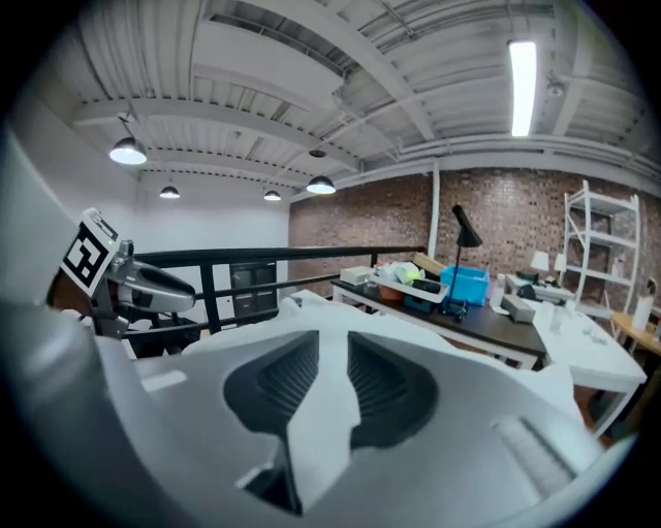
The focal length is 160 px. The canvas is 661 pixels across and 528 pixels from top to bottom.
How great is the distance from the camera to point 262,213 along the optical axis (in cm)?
582.8

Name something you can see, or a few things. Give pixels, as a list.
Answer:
- cloth [321,434]

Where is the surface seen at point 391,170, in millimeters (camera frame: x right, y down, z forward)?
(1261, -1833, 2919)

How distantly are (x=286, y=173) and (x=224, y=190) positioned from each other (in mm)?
2477

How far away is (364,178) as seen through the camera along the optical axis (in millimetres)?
3490

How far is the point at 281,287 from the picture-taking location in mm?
939

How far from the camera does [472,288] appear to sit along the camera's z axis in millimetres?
695

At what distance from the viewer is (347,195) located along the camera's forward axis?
3977mm

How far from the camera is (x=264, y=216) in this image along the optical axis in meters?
5.893

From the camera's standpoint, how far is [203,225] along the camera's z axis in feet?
14.611

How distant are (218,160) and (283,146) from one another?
1780 millimetres

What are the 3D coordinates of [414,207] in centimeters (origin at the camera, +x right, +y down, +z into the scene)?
(155.9, -94.0, 266.9)

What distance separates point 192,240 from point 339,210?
5054 mm

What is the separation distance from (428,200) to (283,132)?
110.19 inches

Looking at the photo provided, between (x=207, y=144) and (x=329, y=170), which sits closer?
(x=207, y=144)

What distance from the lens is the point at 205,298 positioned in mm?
649

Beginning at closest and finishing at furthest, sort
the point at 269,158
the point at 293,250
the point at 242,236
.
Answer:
the point at 293,250 < the point at 269,158 < the point at 242,236

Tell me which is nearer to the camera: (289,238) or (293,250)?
(293,250)
